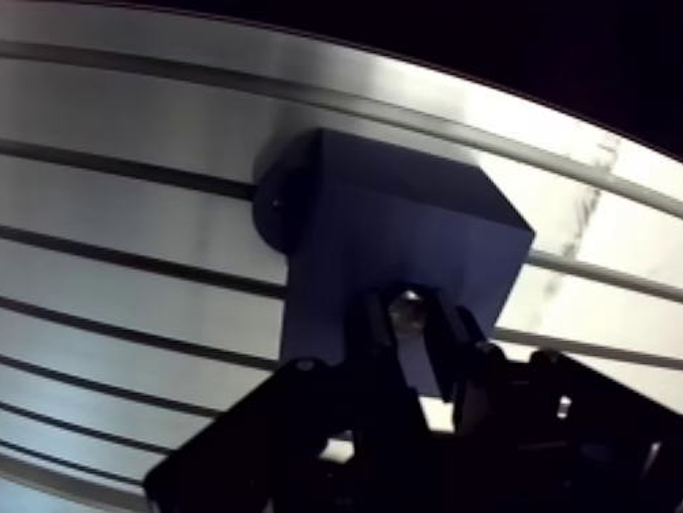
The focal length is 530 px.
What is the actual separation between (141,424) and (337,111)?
235mm

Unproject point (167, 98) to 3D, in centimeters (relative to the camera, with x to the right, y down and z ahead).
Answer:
(-7.5, -6.9, 21.2)

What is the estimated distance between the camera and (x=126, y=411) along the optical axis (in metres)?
0.307

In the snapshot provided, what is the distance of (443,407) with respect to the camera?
12.16 inches

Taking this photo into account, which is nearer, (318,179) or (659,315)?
(318,179)

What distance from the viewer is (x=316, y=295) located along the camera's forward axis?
6.98 inches

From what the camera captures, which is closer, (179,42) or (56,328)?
(179,42)

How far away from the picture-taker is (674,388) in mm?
314

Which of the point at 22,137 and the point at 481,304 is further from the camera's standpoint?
the point at 22,137

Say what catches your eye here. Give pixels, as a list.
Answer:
- bolt (404,313)

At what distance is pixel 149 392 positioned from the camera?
297 millimetres

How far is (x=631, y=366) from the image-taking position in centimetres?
30.1

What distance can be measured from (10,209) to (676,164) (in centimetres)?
35.0

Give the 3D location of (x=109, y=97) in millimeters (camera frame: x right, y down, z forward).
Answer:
(-103, -71, 210)

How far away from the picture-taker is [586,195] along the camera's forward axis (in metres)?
0.239

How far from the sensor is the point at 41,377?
293mm

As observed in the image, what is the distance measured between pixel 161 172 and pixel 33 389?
0.189m

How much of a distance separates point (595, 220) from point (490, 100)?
0.087 meters
